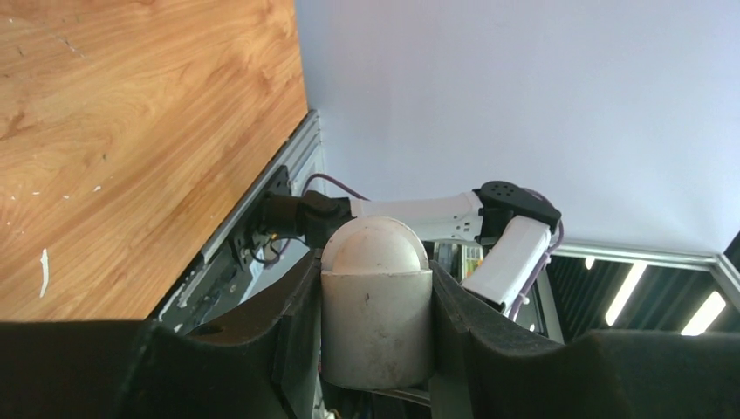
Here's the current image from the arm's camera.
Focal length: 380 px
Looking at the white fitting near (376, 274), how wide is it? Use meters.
about 0.030m

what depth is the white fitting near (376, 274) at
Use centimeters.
about 10.3cm

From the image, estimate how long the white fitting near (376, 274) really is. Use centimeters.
about 5.2cm

